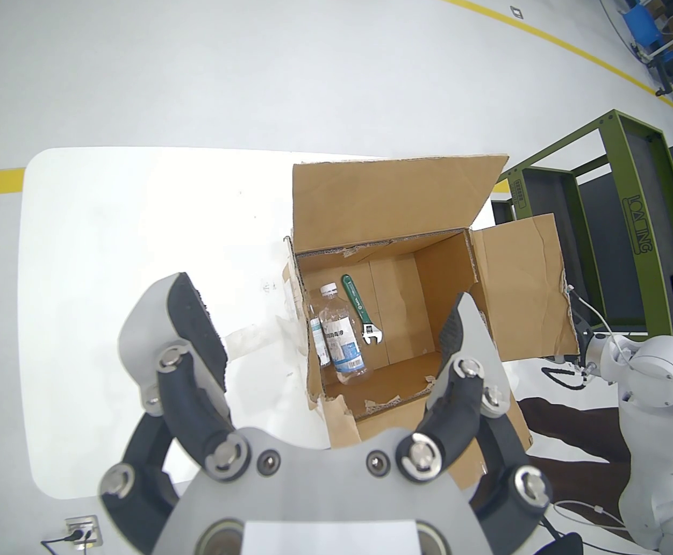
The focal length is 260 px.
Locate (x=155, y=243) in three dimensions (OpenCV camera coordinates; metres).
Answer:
(-0.320, -0.061, 0.433)

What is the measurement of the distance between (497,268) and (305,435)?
17.74 inches

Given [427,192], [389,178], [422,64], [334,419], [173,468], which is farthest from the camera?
[422,64]

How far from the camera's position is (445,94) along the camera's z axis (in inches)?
61.82

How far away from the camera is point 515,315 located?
1.378 feet

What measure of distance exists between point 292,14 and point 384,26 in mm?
570

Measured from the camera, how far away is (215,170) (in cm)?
48.3

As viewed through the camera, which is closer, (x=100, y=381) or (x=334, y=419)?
(x=334, y=419)

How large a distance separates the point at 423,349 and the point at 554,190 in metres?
1.049

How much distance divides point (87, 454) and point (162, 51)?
1.545 m

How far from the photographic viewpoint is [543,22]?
2.152m

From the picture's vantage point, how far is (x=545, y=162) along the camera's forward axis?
172.1 centimetres

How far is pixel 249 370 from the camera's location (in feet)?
1.487

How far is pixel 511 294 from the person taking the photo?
42.1 centimetres

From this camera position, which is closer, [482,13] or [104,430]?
[104,430]

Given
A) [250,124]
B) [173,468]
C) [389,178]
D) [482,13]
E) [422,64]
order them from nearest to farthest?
1. [389,178]
2. [173,468]
3. [250,124]
4. [422,64]
5. [482,13]

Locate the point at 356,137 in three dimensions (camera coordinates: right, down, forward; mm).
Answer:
(104, -717, 1320)

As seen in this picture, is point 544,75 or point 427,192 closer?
point 427,192

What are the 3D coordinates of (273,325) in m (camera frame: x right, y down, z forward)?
(-0.118, 0.091, 0.477)

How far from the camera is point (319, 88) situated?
4.239 ft

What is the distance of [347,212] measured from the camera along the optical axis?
1.066 feet

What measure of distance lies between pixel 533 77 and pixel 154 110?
2619 millimetres

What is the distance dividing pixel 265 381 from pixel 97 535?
1.214ft
